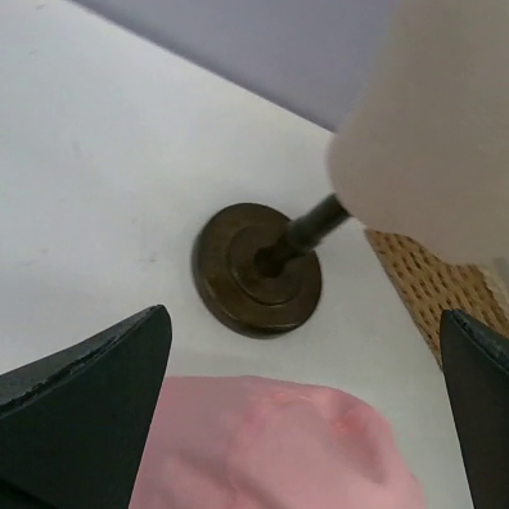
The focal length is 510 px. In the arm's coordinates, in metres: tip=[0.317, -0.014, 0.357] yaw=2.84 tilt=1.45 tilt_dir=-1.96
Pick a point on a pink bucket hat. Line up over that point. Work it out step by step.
Pink bucket hat: at (262, 469)
Where the gripper would land: (70, 462)
Gap right in the picture ≈ 0.056 m
Gap up in the picture ≈ -0.024 m
Picture right, in the arm's axes = (cos(yaw), sin(yaw)) = (cos(2.84), sin(2.84)) = (-0.955, 0.297)
Picture up, in the arm's axes = (-sin(yaw), cos(yaw)) = (-0.297, -0.955)
Move = gap right · picture right + gap up · picture up = 0.056 · (-0.955, 0.297) + (-0.024) · (-0.297, -0.955) = (-0.046, 0.040) m
Goal = tip + move = (0.317, -0.014) + (-0.046, 0.040) = (0.271, 0.026) m
Length of the move = √((-0.046)² + 0.040²) = 0.061 m
Already lined up (within 0.02 m)? 0.061 ≥ 0.02, so no
